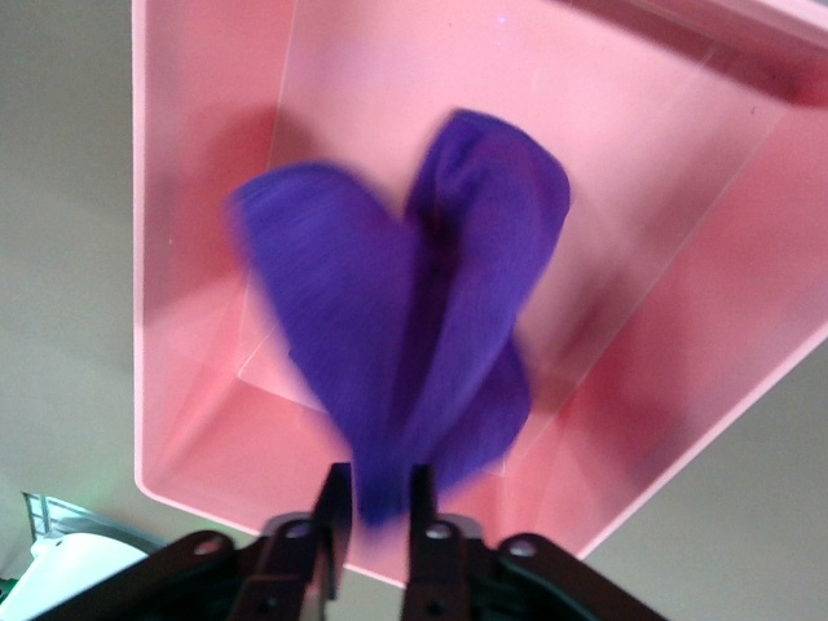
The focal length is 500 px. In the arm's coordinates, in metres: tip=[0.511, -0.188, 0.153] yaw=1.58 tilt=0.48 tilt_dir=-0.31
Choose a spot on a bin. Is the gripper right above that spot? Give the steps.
Bin: pixel (207, 104)
Spot straight below the gripper: (384, 494)
Offset right in the image ≈ -0.086 m
Offset up in the image ≈ 0.102 m
Image right, in the arm's axes = (cos(yaw), sin(yaw)) = (cos(1.58), sin(1.58)) = (-0.009, 1.000)
Image up, in the arm's axes = (-sin(yaw), cos(yaw)) = (-1.000, -0.009)
Move = offset right × image right + offset up × image up = -0.086 × (-0.009, 1.000) + 0.102 × (-1.000, -0.009) = (-0.101, -0.087) m
Target = tip + move = (0.511, -0.188) + (-0.101, -0.087) = (0.410, -0.275) m
Distance to move = √((-0.101)² + (-0.087)²) = 0.133 m
Lined up (within 0.02 m)? 0.133 ≥ 0.02, so no
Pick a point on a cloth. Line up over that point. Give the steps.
Cloth: pixel (401, 311)
Spot straight below the gripper: (384, 494)
Offset right in the image ≈ -0.001 m
Offset up in the image ≈ 0.043 m
Image right, in the arm's axes = (cos(yaw), sin(yaw)) = (cos(1.58), sin(1.58)) = (-0.009, 1.000)
Image up, in the arm's axes = (-sin(yaw), cos(yaw)) = (-1.000, -0.009)
Move = offset right × image right + offset up × image up = -0.001 × (-0.009, 1.000) + 0.043 × (-1.000, -0.009) = (-0.043, -0.001) m
Target = tip + move = (0.511, -0.188) + (-0.043, -0.001) = (0.468, -0.189) m
Distance to move = √((-0.043)² + (-0.001)²) = 0.043 m
Lined up before moving (within 0.02 m)? 0.043 ≥ 0.02, so no
